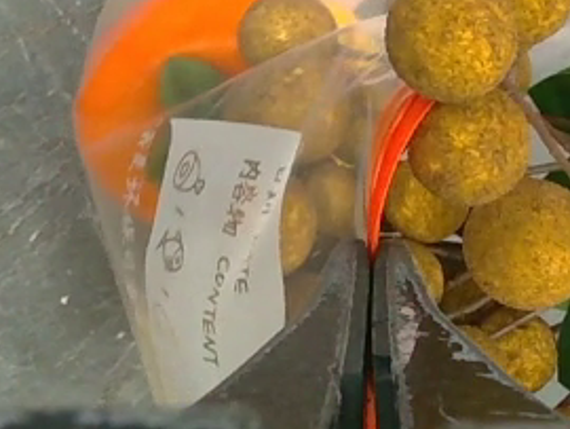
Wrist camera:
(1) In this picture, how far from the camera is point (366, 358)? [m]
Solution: ~0.096 m
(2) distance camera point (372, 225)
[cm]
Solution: ~14.0 cm
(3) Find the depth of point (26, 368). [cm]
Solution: ~32.6 cm
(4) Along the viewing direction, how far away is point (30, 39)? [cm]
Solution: ~34.1 cm
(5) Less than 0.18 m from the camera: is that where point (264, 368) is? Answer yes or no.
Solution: yes
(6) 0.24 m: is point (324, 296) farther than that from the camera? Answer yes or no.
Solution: no
